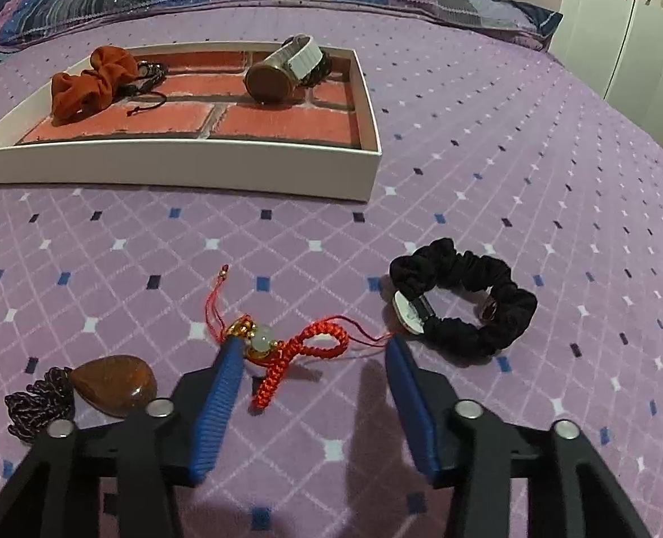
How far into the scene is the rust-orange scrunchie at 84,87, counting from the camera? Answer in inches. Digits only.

9.0

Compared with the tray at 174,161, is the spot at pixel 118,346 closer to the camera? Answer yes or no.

yes

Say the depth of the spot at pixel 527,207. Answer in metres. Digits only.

0.231

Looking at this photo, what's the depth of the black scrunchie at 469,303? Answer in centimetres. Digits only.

16.6

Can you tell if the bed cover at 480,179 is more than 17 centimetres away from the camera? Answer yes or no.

yes

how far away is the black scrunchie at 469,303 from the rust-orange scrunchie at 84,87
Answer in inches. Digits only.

13.8

